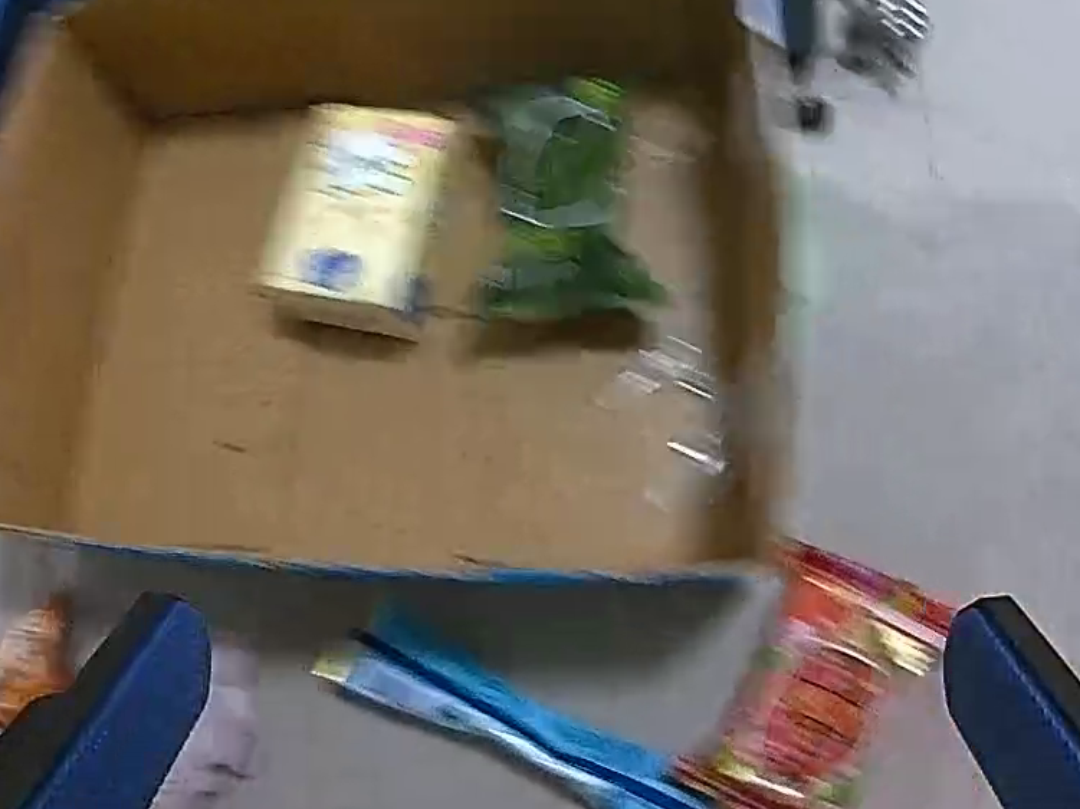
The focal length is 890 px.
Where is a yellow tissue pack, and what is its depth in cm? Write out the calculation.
Location: (364, 219)
Opposite edges: (332, 324), (378, 109)
Size in the image = sqrt((378 - 332)^2 + (324 - 109)^2) = 220 px
Physical size ≈ 9.4 cm
Depth = focal length * physical size / size in the image = 890 * 9.4 / 220 = 38.0 cm
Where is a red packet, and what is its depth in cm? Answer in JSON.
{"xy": [821, 693], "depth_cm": 30.8}
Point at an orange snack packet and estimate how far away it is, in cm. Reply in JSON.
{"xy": [22, 660], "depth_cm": 31.4}
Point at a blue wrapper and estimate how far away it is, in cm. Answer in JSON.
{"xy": [537, 733], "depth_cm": 30.8}
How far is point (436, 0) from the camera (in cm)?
35.5
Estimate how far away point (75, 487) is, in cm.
36.8
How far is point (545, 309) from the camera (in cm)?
33.8
